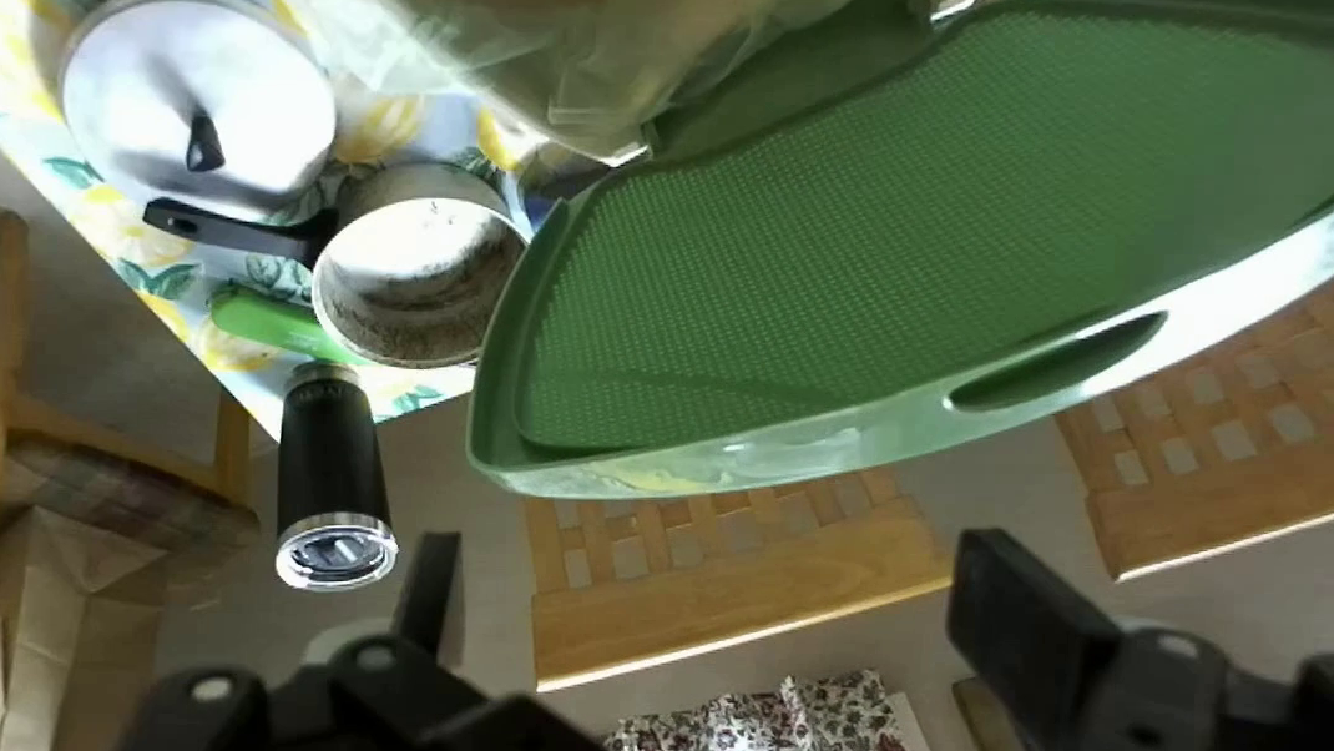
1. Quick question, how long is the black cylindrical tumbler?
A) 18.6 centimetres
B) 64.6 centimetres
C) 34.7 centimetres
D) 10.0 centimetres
A) 18.6 centimetres
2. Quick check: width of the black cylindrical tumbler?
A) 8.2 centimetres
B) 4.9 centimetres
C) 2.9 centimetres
A) 8.2 centimetres
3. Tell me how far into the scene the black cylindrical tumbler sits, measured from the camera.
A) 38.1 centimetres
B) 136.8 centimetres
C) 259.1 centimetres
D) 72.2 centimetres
D) 72.2 centimetres
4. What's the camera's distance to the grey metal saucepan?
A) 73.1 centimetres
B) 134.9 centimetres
A) 73.1 centimetres
